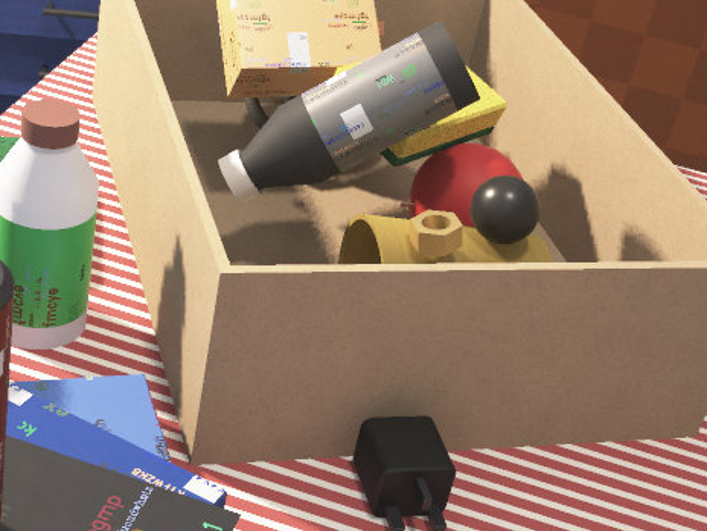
The camera is separated from the ball @ (505, 209) by 754 mm.
The camera sees point (43, 357) at a depth of 738 mm.
The extra depth of the box @ (293, 22) over point (229, 530) is 262 mm.
The bottle @ (46, 225) has a depth from the camera of 699 mm.
From the viewpoint of this photo, point (328, 406) is 692 mm away.
As for point (451, 273) and point (284, 182), the farther away is point (284, 182).
From the viewpoint of this photo, point (11, 374) is 721 mm away.
Measured from the camera, point (531, 492) is 721 mm away.
